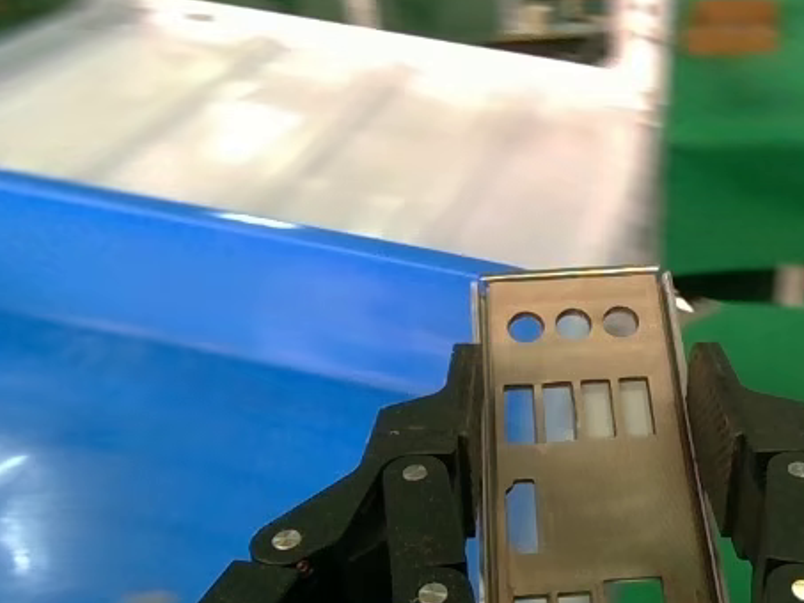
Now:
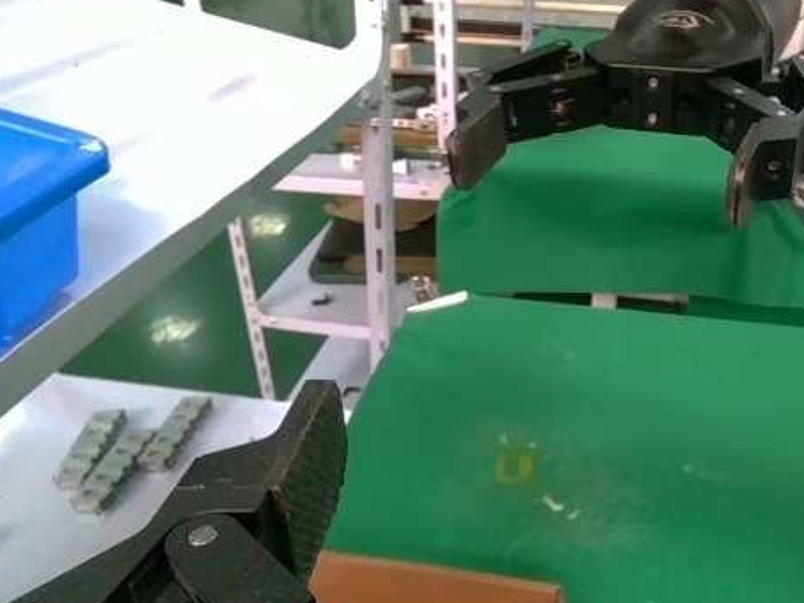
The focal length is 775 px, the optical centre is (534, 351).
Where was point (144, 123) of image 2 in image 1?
[465, 194]
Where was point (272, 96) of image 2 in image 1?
[571, 138]
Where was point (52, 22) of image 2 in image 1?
[317, 75]
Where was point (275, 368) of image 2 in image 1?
hidden
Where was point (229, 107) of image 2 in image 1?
[536, 159]
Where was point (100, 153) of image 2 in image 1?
hidden
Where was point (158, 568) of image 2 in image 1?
on the gripper
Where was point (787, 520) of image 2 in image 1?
out of view
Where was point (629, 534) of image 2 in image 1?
out of view
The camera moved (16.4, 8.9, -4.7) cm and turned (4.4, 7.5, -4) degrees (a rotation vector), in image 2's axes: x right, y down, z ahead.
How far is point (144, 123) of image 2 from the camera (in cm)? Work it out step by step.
Match in image 1: (465, 194)
Lens distortion: small
Without the rotation = (465, 194) rotated by (-4.4, -7.5, 4) degrees = (372, 245)
Parallax in x = 372 - 144 = 228 px
Pixels from centre = 372 - 534 = -162 px
Depth = (focal length × move right - pixels from centre × move ahead) / parallax = (775 × 16.4 - (-162) × (-4.7)) / 228 = (12710 - 761.4) / 228 = 11948.6 / 228 = 52.4 cm
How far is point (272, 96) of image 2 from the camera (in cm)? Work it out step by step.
Match in image 1: (571, 138)
Lens distortion: small
Without the rotation = (571, 138) rotated by (-4.4, -7.5, 4) degrees = (482, 200)
Parallax in x = 482 - 272 = 210 px
Pixels from centre = 482 - 534 = -52 px
Depth = (focal length × move right - pixels from centre × move ahead) / parallax = (775 × 16.4 - (-52) × (-4.7)) / 210 = (12710 - 244.4) / 210 = 12465.6 / 210 = 59.4 cm
